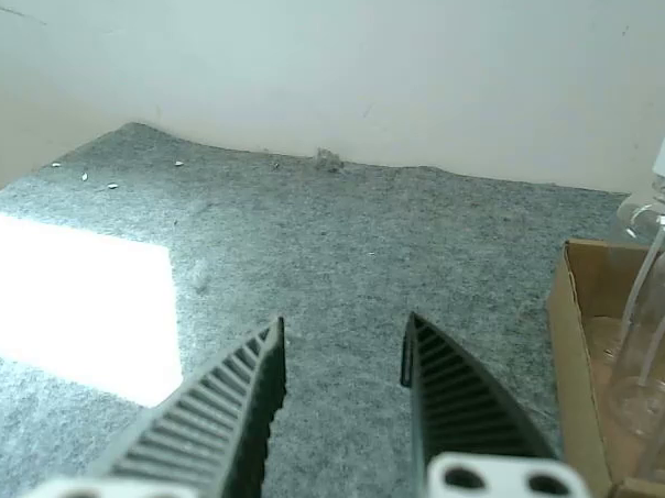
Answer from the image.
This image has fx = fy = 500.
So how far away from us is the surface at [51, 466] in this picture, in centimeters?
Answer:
24.3 cm
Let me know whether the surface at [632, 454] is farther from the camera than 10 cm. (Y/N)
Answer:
Y
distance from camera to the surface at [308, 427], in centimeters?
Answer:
25.3 cm
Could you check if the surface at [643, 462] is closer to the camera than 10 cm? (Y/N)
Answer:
N
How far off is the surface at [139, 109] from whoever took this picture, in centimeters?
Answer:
56.3 cm
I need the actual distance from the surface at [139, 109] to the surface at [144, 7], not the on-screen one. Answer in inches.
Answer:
4.5 in
